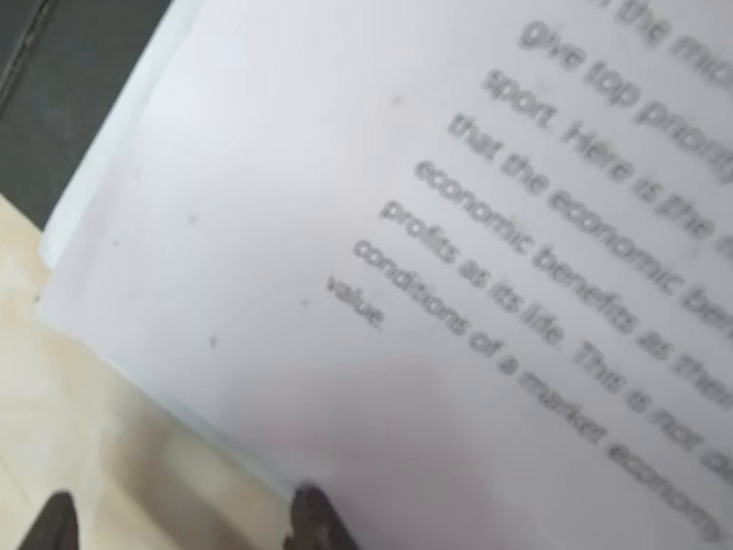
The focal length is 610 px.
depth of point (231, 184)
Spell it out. Nine centimetres.
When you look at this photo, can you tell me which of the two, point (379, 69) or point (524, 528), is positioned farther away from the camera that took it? Point (524, 528).
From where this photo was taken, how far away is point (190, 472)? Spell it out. Ten centimetres.
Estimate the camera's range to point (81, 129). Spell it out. Nine centimetres.
